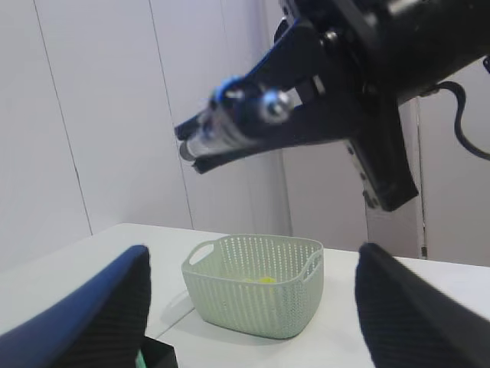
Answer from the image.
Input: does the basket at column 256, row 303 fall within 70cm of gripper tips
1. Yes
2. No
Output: 1. Yes
